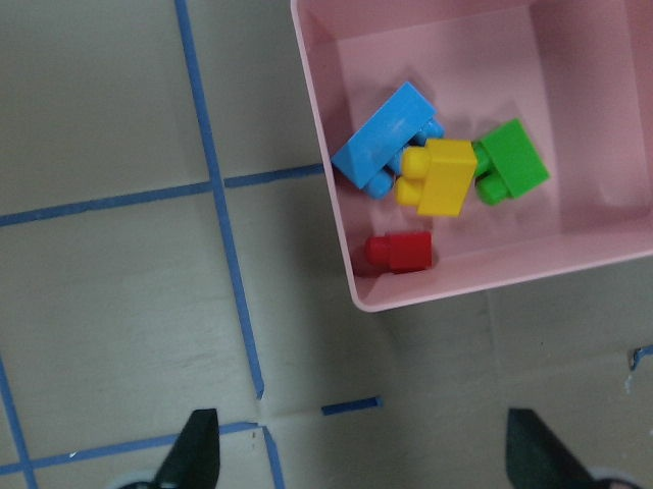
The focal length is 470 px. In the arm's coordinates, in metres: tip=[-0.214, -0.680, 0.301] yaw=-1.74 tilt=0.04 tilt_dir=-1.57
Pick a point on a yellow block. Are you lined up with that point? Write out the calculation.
Yellow block: pixel (434, 182)
Spot straight below the gripper: (328, 275)
Offset right in the image ≈ 0.090 m
Offset up in the image ≈ 0.087 m
Image right, in the arm's axes = (cos(yaw), sin(yaw)) = (cos(-1.74), sin(-1.74)) = (-0.168, -0.986)
Image up, in the arm's axes = (-sin(yaw), cos(yaw)) = (0.986, -0.168)
Move = offset right × image right + offset up × image up = 0.090 × (-0.168, -0.986) + 0.087 × (0.986, -0.168) = (0.071, -0.103) m
Target = tip + move = (-0.214, -0.680) + (0.071, -0.103) = (-0.143, -0.783) m
Length of the move = √(0.071² + (-0.103)²) = 0.125 m
Lined up (within 0.02 m)? 0.125 ≥ 0.02, so no
